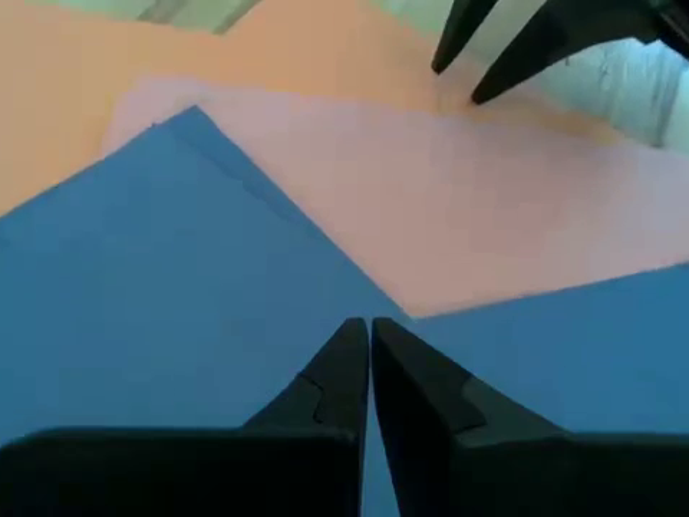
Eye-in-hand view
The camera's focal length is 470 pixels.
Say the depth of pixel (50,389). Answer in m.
0.177
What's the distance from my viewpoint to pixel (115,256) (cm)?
20.6
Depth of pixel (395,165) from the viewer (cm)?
25.2
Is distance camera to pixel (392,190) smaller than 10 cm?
No
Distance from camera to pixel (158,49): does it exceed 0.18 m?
Yes
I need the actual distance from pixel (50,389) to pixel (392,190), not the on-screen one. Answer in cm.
18.0
